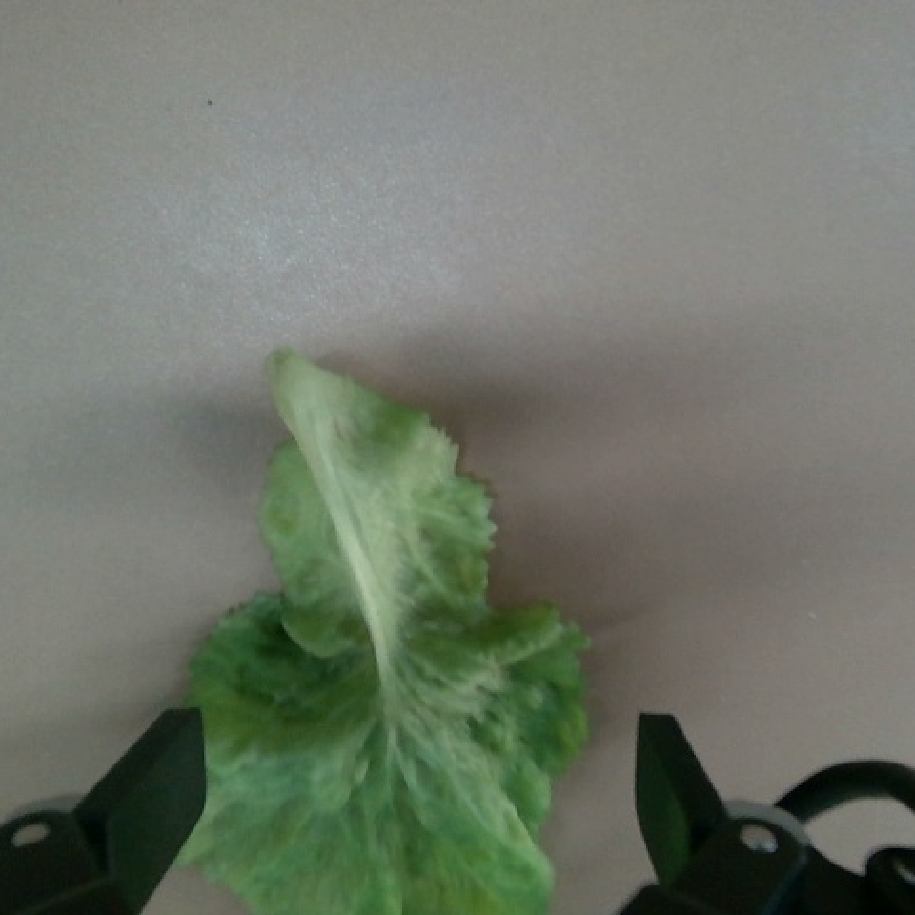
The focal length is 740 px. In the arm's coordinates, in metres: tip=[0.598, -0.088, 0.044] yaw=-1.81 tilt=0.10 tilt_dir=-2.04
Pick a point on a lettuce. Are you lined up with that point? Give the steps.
Lettuce: at (391, 719)
Going straight down, the gripper lands at: (422, 667)
Offset right in the picture ~ -0.009 m
Offset up in the picture ~ -0.015 m
Picture right, in the arm's axes = (cos(yaw), sin(yaw)) = (cos(-1.81), sin(-1.81)) = (-0.237, -0.972)
Picture up, in the arm's axes = (-sin(yaw), cos(yaw)) = (0.972, -0.237)
Move = offset right * picture right + offset up * picture up = -0.009 * (-0.237, -0.972) + (-0.015) * (0.972, -0.237) = (-0.012, 0.012) m
Target = tip + move = (0.598, -0.088) + (-0.012, 0.012) = (0.586, -0.076) m
Length of the move = sqrt((-0.012)**2 + 0.012**2) = 0.017 m
Lined up (within 0.02 m)? 0.017 < 0.02, so yes
